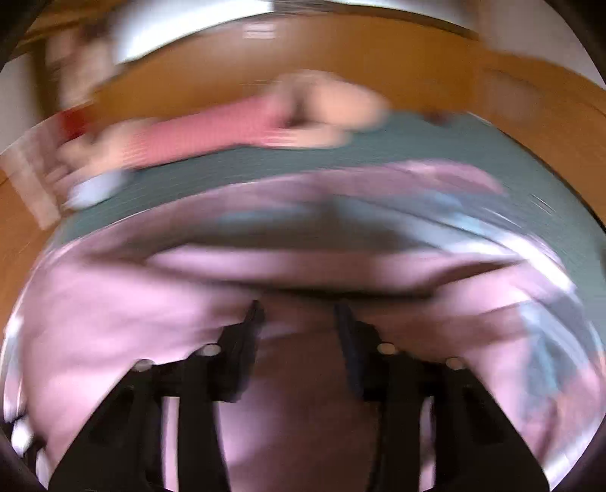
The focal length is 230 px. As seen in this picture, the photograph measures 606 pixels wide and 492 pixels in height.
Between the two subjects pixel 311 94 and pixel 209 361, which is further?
pixel 311 94

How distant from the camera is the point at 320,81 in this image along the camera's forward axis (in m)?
0.531

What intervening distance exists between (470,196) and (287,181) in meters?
0.341

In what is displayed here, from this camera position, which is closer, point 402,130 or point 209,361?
point 209,361

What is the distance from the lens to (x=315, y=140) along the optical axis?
56.4cm

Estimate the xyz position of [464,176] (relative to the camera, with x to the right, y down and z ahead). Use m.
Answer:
(0.350, -0.149, 0.387)

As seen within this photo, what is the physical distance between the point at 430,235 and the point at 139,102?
1231 mm

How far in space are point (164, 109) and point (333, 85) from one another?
782 millimetres

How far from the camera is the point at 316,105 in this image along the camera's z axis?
556mm

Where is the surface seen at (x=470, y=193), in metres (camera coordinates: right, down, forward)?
(0.324, -0.100, 0.345)

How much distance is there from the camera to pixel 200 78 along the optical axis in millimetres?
729

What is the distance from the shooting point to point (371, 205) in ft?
1.149

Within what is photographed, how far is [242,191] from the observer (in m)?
0.354

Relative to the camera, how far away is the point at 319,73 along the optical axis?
21.52 inches

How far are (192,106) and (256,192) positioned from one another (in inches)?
32.08

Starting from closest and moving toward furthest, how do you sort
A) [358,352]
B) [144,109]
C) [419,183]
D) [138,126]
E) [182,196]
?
[358,352]
[419,183]
[182,196]
[138,126]
[144,109]

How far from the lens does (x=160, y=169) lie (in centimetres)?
66.2
